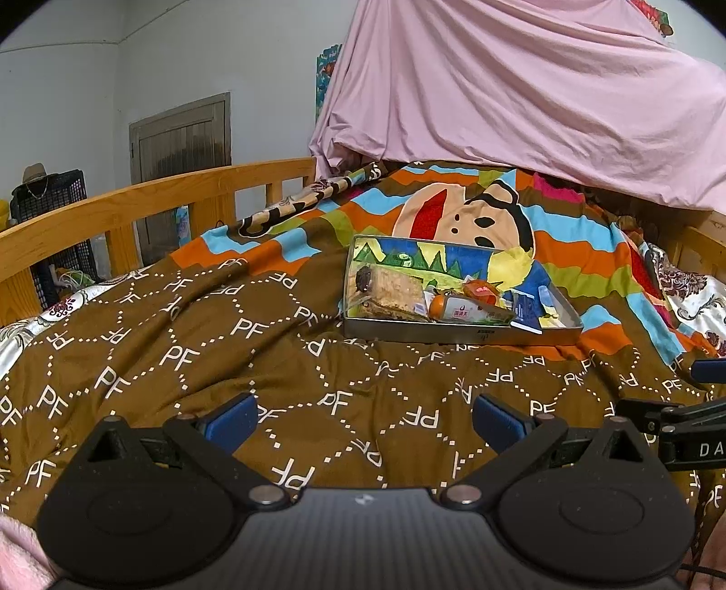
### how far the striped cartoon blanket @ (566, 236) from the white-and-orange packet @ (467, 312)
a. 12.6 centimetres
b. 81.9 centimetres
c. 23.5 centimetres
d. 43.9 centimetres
d

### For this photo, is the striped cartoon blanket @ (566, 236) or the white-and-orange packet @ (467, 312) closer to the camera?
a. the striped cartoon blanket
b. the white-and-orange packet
b

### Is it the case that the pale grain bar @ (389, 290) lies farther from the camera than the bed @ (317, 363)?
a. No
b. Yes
b

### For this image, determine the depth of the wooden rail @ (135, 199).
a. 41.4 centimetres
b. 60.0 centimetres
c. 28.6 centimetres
a

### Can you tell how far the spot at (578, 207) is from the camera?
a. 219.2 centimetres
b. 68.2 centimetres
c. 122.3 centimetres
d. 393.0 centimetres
b

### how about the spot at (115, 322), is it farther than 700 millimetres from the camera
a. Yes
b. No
b

